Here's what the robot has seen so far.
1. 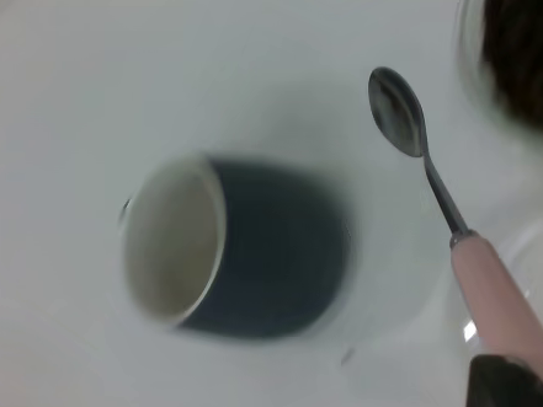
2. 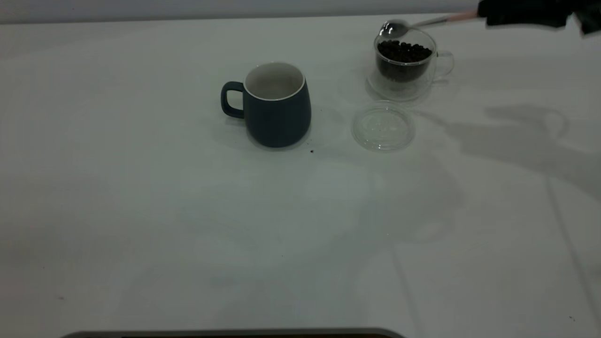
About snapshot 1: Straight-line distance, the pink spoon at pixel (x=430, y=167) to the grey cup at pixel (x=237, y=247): 10 centimeters.
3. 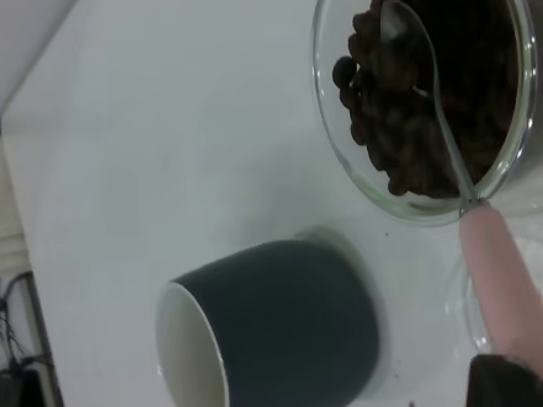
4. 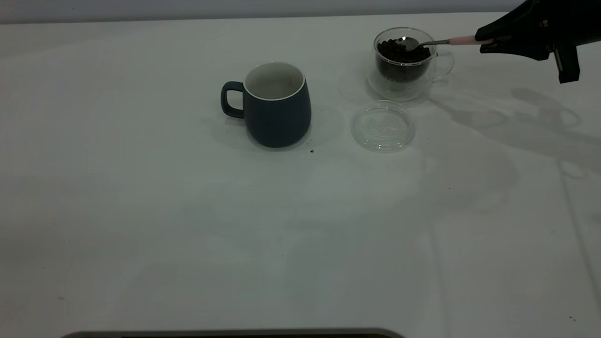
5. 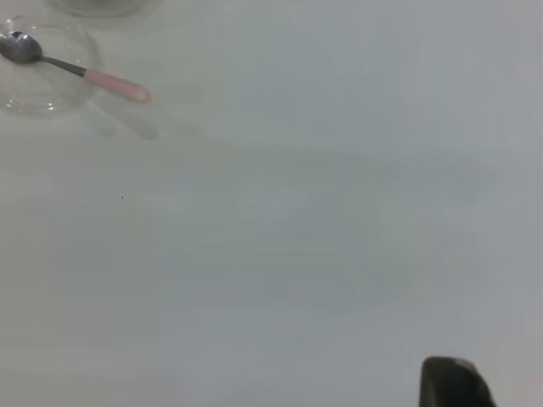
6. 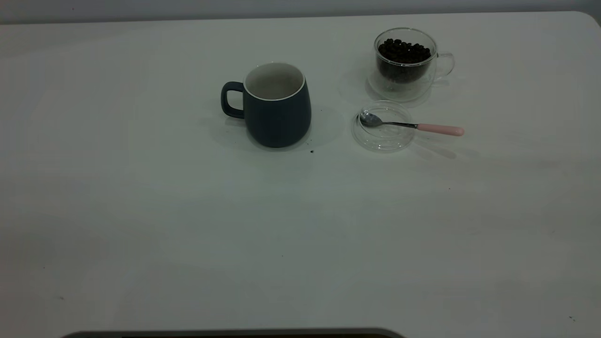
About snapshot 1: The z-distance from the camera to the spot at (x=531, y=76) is 25 centimeters.
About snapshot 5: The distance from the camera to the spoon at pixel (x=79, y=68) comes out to 54 centimeters.
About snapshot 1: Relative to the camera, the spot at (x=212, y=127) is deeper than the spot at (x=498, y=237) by 14 centimeters.
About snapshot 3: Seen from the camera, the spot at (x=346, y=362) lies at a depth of 35 centimeters.
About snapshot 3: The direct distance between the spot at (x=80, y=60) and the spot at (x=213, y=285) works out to 37 centimeters.
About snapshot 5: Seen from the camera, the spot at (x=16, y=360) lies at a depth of 45 centimeters.
